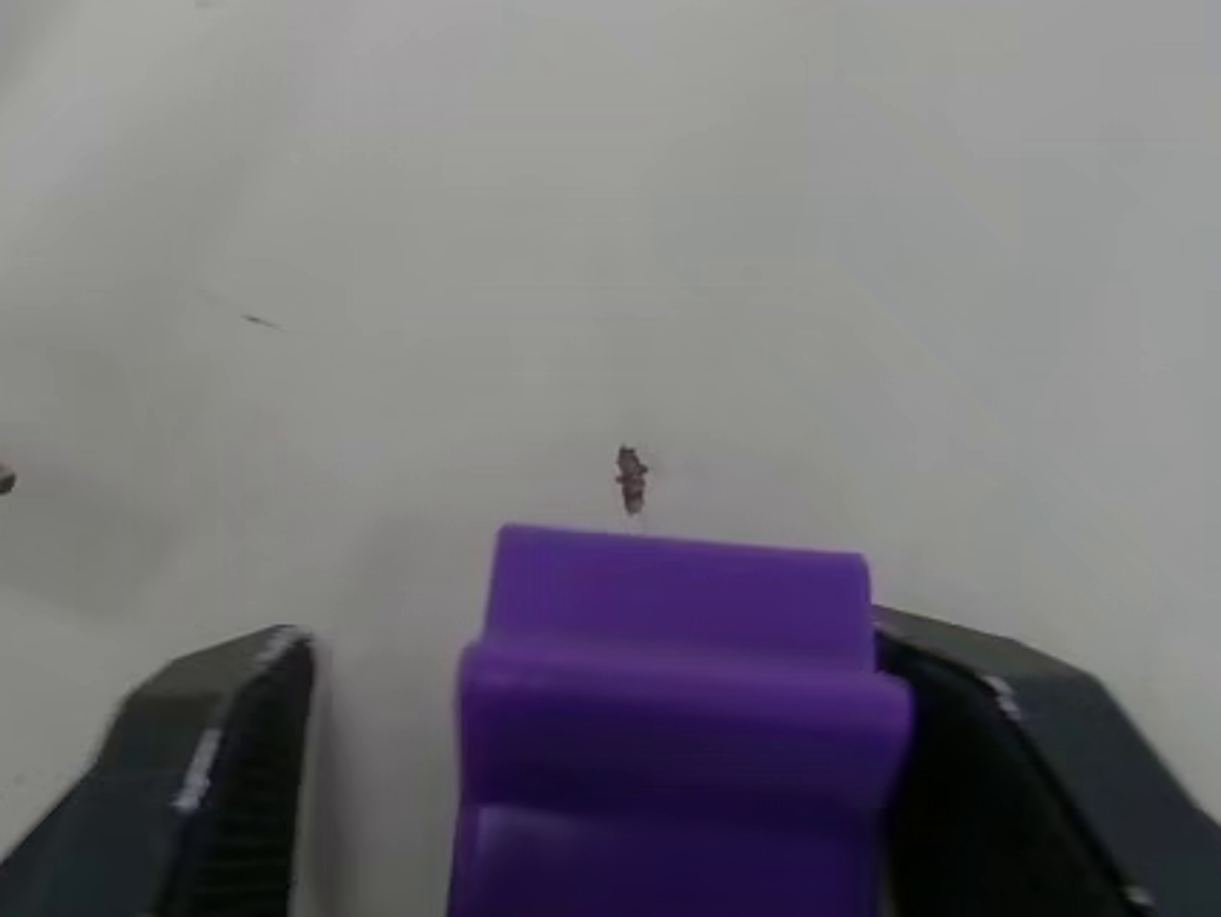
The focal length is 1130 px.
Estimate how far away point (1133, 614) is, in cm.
9.3
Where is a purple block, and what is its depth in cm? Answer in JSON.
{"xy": [677, 752], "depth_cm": 8.2}
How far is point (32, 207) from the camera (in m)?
0.133
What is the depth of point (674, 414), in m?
0.110
